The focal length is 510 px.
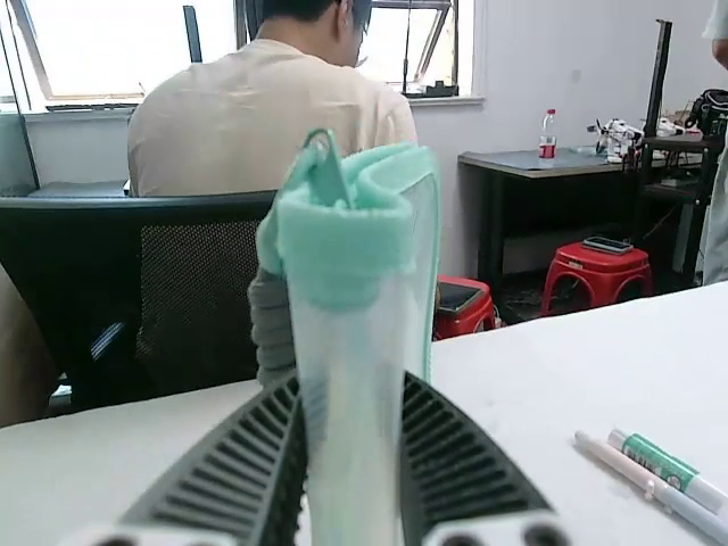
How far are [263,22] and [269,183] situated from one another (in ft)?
0.965

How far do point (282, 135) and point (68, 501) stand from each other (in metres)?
0.495

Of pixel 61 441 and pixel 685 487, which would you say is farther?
pixel 61 441

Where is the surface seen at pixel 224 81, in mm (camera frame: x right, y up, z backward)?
(-201, 274, -730)

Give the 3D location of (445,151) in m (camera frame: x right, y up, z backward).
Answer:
(0.396, 0.615, -2.575)

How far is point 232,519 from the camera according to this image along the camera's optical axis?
0.083 m

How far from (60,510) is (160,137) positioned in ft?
1.686

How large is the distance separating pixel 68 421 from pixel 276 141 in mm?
420

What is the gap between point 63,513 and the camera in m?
0.376

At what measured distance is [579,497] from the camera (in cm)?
32.8

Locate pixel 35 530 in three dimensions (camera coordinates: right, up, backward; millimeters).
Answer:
(-235, -182, -363)

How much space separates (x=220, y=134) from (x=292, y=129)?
10.0 cm

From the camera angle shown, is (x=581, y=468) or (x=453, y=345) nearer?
(x=581, y=468)

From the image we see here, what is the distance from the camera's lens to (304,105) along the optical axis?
718 millimetres

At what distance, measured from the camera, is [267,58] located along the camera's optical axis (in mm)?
739

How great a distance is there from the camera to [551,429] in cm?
39.3

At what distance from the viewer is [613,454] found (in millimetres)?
352

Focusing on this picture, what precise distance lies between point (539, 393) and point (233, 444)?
1.274 feet

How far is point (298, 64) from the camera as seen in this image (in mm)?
738

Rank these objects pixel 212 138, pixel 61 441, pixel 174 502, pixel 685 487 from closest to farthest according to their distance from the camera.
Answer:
pixel 174 502
pixel 685 487
pixel 61 441
pixel 212 138

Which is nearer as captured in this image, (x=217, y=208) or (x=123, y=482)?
(x=123, y=482)

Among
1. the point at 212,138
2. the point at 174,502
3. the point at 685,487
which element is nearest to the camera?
the point at 174,502

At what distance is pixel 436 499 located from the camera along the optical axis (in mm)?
92
